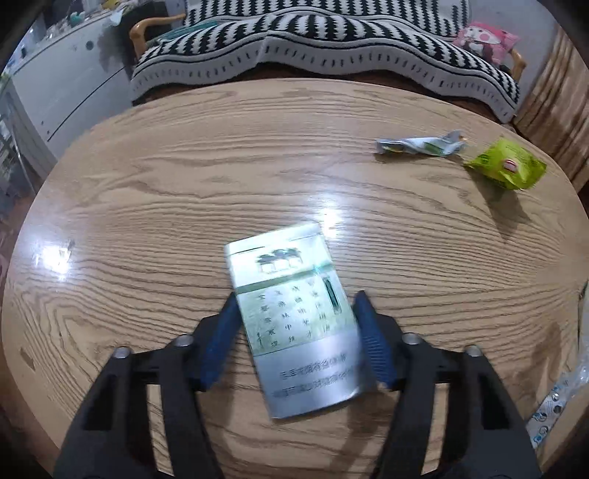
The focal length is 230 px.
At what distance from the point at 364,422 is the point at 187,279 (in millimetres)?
142

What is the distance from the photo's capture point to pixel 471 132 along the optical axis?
21.7 centimetres

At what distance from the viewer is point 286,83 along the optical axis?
0.26 metres

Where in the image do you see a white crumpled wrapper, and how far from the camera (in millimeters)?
(419, 145), 179 millimeters

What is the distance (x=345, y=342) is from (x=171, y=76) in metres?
0.95

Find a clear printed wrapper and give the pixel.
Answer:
(555, 405)

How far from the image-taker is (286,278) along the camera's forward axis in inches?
4.58

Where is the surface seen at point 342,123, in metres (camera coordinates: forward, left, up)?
(0.210, -0.048, 0.119)

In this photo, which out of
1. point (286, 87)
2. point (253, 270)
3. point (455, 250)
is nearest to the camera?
point (253, 270)

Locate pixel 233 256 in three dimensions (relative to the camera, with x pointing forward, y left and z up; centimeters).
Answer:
(12.2, 3.5, -1.0)

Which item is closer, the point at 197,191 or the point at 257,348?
the point at 257,348

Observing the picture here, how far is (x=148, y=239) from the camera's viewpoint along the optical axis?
15.3cm

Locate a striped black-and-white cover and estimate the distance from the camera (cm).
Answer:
(323,47), 51.9 cm

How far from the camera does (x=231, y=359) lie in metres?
0.11

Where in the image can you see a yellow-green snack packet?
[505, 165]

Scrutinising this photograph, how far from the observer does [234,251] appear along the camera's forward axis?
124mm

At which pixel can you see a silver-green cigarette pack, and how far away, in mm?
[295,312], 108 mm

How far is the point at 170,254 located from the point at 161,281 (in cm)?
2.1

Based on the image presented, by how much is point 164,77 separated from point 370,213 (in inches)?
36.10

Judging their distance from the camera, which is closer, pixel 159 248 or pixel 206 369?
pixel 206 369

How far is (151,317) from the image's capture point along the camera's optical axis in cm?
12.4

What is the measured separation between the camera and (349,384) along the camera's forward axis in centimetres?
9.2
